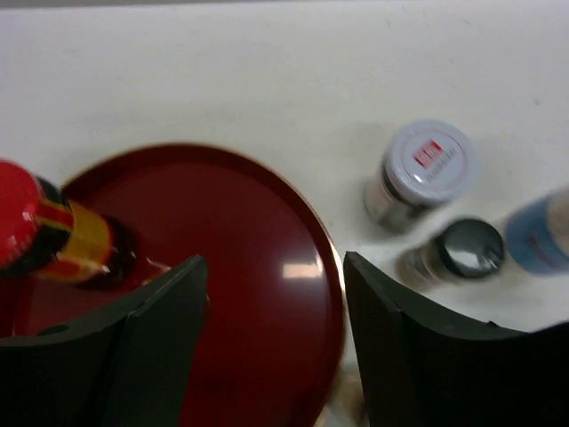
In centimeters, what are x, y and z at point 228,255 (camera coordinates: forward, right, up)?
(31.8, -5.2, -3.5)

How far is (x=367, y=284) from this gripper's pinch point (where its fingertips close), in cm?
5.1

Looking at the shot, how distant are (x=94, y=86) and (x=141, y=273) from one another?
0.713ft

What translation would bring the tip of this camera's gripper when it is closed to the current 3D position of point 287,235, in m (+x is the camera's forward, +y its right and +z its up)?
(0.172, 0.006, 0.002)

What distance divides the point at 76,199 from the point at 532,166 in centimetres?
44.1

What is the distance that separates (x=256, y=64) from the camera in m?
0.38

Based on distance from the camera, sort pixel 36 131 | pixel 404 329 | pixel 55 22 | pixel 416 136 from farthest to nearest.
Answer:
1. pixel 55 22
2. pixel 36 131
3. pixel 416 136
4. pixel 404 329

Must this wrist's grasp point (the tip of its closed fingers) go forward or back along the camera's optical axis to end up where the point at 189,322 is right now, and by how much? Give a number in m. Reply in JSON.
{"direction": "back", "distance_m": 0.025}

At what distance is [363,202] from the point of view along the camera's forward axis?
0.33m

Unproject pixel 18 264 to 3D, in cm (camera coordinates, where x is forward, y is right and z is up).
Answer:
(19.7, -15.3, -2.7)

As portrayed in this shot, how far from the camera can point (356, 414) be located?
0.27 m

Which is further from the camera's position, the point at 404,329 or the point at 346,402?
the point at 346,402

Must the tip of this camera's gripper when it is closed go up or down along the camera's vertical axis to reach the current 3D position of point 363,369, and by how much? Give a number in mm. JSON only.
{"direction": "down", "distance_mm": 32}

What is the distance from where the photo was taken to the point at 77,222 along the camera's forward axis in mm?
233

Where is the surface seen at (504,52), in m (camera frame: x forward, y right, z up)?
(0.377, 0.239, 0.179)

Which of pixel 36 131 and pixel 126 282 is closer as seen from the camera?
pixel 126 282

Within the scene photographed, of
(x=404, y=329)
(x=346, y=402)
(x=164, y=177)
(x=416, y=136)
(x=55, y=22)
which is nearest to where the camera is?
(x=404, y=329)

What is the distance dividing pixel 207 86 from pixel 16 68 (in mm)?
220

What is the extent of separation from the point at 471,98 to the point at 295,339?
0.30m

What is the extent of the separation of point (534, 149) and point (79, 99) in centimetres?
47.5

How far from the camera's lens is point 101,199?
336 mm

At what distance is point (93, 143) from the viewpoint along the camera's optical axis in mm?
357

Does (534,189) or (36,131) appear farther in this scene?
(36,131)

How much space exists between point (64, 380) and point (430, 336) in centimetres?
6.2

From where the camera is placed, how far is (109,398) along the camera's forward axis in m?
0.07

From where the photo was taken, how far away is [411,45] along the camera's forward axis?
382mm

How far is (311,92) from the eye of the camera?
1.207 ft
